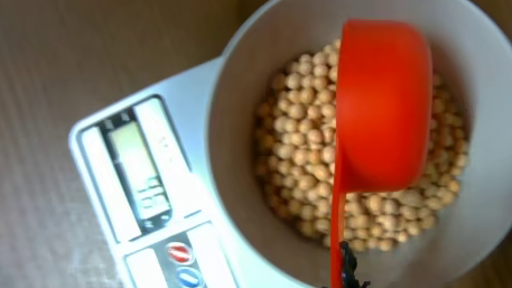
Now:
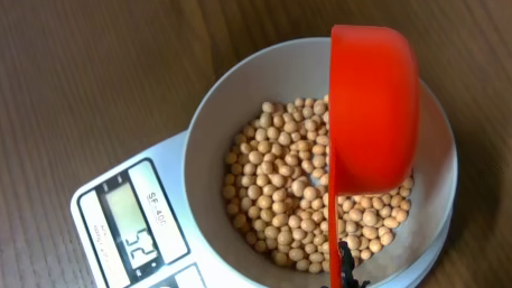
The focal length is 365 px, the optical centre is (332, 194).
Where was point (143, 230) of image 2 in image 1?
[153, 178]
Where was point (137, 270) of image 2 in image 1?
[146, 221]
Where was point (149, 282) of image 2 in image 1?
[160, 236]
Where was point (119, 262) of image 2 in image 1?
[127, 210]
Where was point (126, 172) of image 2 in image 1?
[132, 108]
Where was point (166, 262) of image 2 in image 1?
[178, 217]
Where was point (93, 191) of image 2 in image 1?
[95, 127]
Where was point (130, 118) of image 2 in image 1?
[135, 39]
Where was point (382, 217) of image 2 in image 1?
[426, 197]
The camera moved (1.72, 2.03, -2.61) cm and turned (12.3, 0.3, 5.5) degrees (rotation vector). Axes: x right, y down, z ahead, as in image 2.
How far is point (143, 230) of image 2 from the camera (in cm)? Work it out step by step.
Match in image 1: (153, 178)
Lens distortion: small
Without the rotation = (153, 178) rotated by (-12.3, -0.3, -5.5) degrees = (150, 275)
Parallax in y = 275 - 230 = 45 px
Pixels from centre = 275 - 194 = 81 px
Depth = (focal length · move down - pixels from centre · move ahead) / parallax = (365 · 2.03 - 81 · (-2.61)) / 45 = (740.95 - (-211.41)) / 45 = 952.36 / 45 = 21.2 cm
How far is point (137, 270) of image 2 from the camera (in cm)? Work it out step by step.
Match in image 1: (146, 221)
Lens distortion: small
Without the rotation = (146, 221) rotated by (-12.3, -0.3, -5.5) degrees = (142, 322)
Parallax in y = 322 - 270 = 52 px
Pixels from centre = 322 - 194 = 128 px
Depth = (focal length · move down - pixels from centre · move ahead) / parallax = (365 · 2.03 - 128 · (-2.61)) / 52 = (740.95 - (-334.08)) / 52 = 1075.03 / 52 = 20.7 cm
